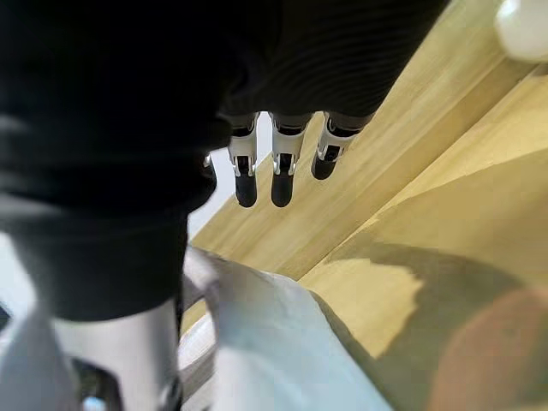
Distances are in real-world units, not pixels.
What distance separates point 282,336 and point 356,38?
73 mm

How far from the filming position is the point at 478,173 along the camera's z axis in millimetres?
97

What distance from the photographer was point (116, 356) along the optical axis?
0.057 metres

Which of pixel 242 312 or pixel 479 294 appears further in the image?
pixel 242 312

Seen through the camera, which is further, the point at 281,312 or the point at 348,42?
the point at 281,312

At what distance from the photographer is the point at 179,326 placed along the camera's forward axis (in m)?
0.069

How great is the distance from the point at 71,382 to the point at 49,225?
1.86 inches

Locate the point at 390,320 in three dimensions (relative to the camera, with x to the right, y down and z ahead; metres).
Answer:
(0.035, 0.030, 0.072)

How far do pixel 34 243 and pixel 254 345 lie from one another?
2.09 inches

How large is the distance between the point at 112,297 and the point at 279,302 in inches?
1.96

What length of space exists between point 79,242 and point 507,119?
0.163m

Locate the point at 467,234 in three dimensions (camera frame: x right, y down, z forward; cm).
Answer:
(5.8, 0.6, 7.4)

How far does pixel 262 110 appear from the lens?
70mm

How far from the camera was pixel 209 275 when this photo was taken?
0.087 meters

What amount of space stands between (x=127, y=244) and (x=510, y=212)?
0.093 m

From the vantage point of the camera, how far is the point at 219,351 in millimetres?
66

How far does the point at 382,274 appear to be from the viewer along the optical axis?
0.095m

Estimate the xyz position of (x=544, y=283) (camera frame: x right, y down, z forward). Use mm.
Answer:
(52, 13, 47)

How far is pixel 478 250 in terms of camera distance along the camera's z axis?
2.61 inches

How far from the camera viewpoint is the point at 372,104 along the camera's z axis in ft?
0.231
